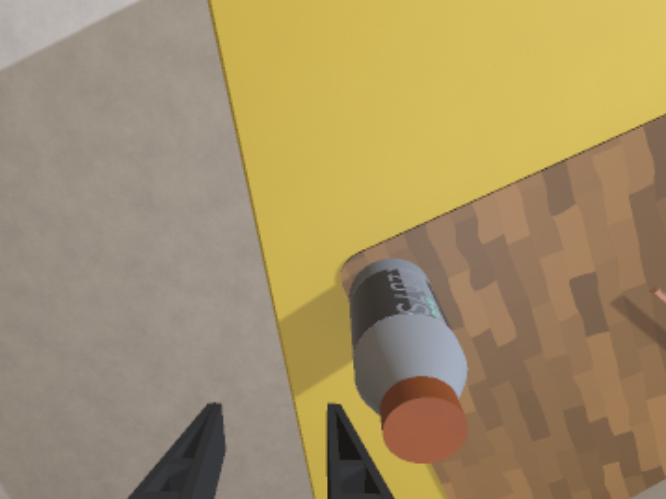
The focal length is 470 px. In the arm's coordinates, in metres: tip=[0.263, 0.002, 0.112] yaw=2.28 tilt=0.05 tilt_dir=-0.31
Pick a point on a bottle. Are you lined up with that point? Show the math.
Bottle: pixel (408, 362)
Going straight down, the gripper lands at: (305, 249)
Gap right in the image ≈ 0.044 m
Gap up in the image ≈ -0.012 m
Image right, in the arm's axes = (cos(yaw), sin(yaw)) = (cos(2.28), sin(2.28)) = (-0.651, 0.759)
Image up, in the arm's axes = (-sin(yaw), cos(yaw)) = (-0.759, -0.651)
Move = gap right × image right + gap up × image up = 0.044 × (-0.651, 0.759) + (-0.012) × (-0.759, -0.651) = (-0.020, 0.041) m
Target = tip + move = (0.263, 0.002) + (-0.020, 0.041) = (0.243, 0.043) m
Length of the move = √((-0.020)² + 0.041²) = 0.046 m
Lined up (within 0.02 m)? 0.046 ≥ 0.02, so no
